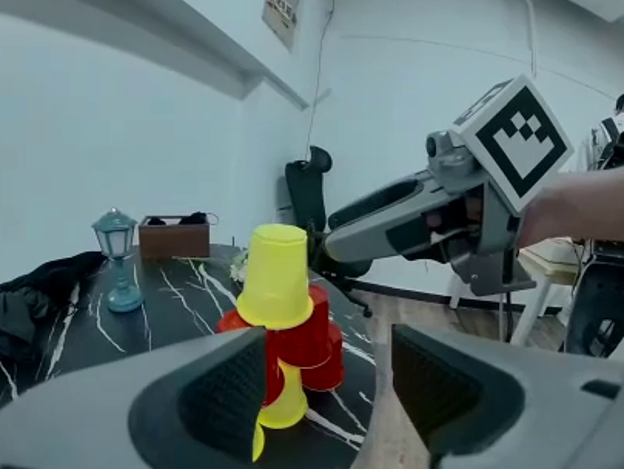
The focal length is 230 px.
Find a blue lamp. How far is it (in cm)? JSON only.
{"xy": [114, 229], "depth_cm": 31.6}
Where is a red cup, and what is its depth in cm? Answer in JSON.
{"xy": [327, 377], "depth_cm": 27.7}
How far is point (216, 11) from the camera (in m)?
0.61
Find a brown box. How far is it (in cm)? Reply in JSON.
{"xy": [162, 242], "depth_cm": 57.3}
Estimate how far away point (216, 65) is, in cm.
89.9
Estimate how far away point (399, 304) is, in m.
1.78
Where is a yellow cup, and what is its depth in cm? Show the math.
Pixel: (276, 300)
Endpoints: (247, 276), (307, 276)
Size in the image = 307 − 247 = 60 px
Physical size ≈ 5.2 cm
Distance from the camera = focal length × physical size / size in the image = 230 × 5.2 / 60 = 19.9 cm
